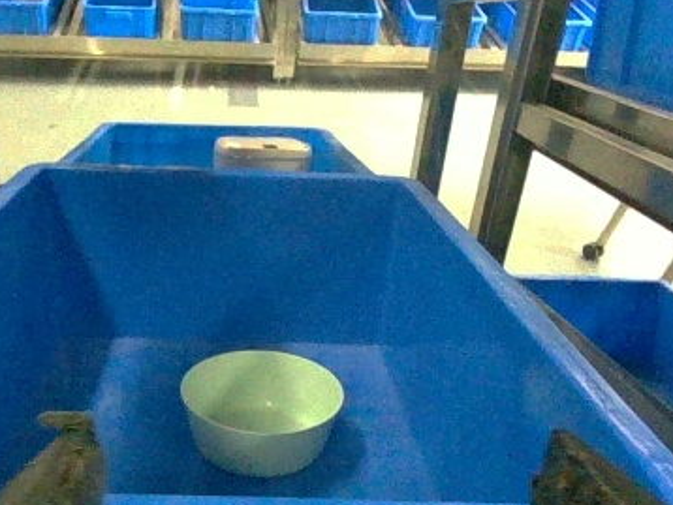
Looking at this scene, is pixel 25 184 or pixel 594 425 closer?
pixel 594 425

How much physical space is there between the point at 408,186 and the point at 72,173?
0.298m

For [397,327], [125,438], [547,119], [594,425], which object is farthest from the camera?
[547,119]

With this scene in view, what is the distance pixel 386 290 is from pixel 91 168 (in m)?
0.292

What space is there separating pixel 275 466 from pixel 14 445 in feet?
0.625

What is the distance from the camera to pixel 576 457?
9.3cm

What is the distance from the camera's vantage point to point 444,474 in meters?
0.519

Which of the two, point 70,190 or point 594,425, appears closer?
point 594,425

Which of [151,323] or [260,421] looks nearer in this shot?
[260,421]

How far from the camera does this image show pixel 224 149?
979 mm

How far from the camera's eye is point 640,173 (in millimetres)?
769

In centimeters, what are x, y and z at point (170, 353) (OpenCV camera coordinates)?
(-15.4, 9.5, 68.5)

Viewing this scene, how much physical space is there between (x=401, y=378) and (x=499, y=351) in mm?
218

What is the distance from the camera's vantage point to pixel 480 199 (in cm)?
110.0

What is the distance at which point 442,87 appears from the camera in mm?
1035

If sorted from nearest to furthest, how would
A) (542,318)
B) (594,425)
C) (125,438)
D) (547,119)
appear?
1. (594,425)
2. (542,318)
3. (125,438)
4. (547,119)

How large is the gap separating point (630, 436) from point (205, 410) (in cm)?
33.6

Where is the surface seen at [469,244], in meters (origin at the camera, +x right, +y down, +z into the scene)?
(0.089, -0.005, 0.524)

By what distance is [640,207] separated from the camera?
30.52 inches

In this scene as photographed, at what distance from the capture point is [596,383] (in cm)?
34.1

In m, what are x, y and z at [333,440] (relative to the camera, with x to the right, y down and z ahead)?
(-0.003, 0.145, 0.579)

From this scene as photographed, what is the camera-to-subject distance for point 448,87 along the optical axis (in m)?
1.037

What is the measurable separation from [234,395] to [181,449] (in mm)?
63
